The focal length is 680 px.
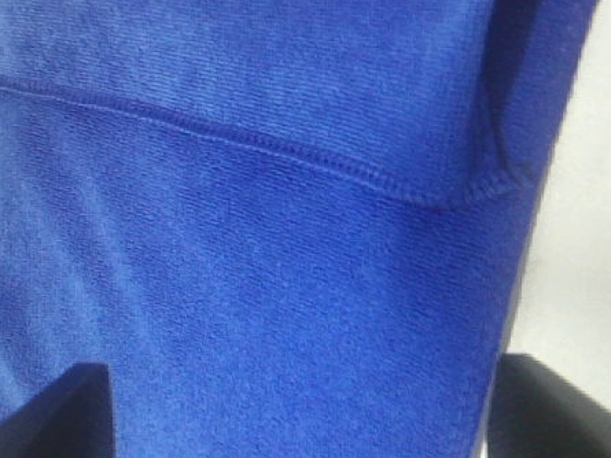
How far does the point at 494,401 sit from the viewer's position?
0.389 feet

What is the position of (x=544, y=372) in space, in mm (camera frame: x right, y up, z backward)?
(38, -23, -110)

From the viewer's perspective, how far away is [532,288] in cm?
17.3

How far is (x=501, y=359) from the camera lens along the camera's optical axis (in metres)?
0.12

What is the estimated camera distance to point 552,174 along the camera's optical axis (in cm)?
16.7

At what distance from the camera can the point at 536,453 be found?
102 mm

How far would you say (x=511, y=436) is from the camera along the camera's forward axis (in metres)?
0.11

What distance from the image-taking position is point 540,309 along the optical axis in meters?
0.17

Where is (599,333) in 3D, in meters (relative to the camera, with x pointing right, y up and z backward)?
(0.070, -0.025, -0.165)

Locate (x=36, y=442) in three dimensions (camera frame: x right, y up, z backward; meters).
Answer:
(-0.035, -0.028, -0.089)

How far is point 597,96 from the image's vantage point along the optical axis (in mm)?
160

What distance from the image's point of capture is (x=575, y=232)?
166 millimetres
